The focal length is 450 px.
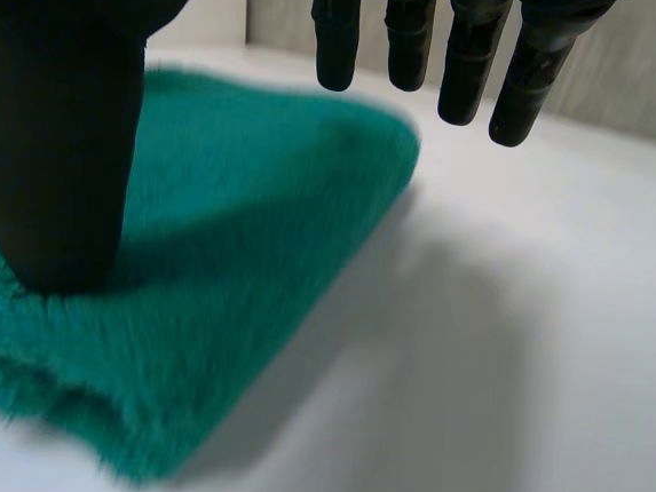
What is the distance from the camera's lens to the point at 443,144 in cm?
42.9

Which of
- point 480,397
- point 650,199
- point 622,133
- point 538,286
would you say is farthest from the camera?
point 622,133

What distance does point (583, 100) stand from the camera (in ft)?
1.745

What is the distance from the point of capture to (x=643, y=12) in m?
0.473

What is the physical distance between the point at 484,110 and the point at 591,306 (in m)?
0.358

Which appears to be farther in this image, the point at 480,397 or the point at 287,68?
the point at 287,68

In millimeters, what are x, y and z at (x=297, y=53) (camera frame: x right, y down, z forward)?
(-54, -339, 789)

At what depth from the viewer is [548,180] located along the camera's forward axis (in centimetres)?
38.6

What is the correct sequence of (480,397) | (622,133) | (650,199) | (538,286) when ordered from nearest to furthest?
(480,397)
(538,286)
(650,199)
(622,133)

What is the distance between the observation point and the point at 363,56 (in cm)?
70.4

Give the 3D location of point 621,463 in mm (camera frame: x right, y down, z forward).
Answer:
(110, 82, 170)

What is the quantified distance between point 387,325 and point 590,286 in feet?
0.434

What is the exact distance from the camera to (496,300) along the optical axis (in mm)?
235

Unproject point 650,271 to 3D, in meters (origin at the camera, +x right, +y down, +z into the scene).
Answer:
(0.200, 0.016, 0.281)

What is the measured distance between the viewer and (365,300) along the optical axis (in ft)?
0.737

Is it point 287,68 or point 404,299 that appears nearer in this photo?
point 404,299

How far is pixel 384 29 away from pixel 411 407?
2.048ft

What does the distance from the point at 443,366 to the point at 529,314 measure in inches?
2.59

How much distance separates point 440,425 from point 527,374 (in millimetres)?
52

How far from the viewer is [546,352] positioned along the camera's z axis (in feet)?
0.689

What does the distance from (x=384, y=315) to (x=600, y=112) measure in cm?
46.2

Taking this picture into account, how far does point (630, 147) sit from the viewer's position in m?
0.480
